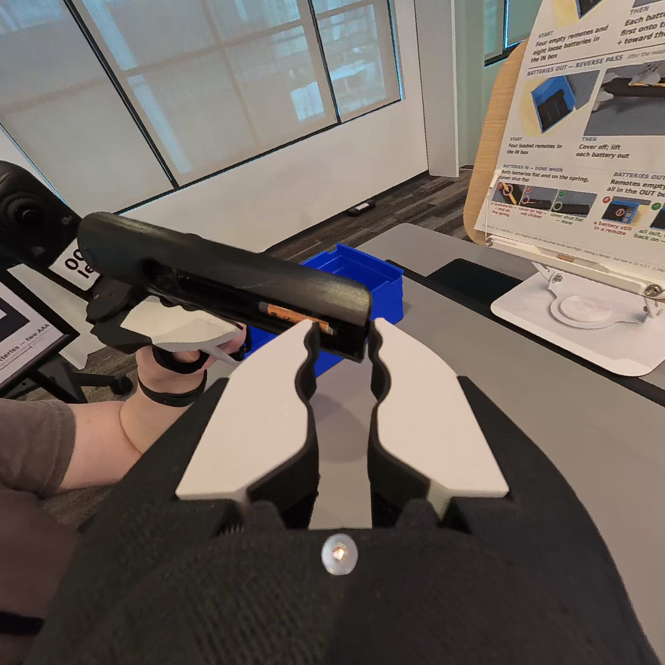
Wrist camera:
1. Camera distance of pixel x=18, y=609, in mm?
276mm
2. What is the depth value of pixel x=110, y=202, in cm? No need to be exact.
239cm
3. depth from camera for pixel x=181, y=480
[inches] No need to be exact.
3in
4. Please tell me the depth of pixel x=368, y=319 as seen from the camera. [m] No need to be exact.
0.13m
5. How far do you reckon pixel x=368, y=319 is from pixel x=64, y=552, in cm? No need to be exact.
43cm
